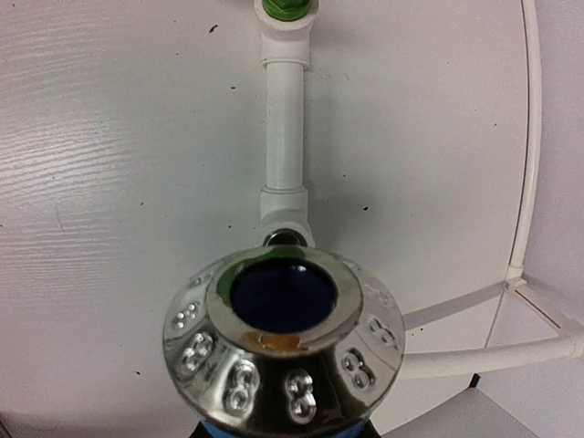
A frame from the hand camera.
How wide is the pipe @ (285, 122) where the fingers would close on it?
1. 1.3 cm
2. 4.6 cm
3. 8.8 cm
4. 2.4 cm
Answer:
4. 2.4 cm
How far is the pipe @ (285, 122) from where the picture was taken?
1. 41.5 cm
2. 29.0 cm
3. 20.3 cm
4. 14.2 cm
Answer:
3. 20.3 cm
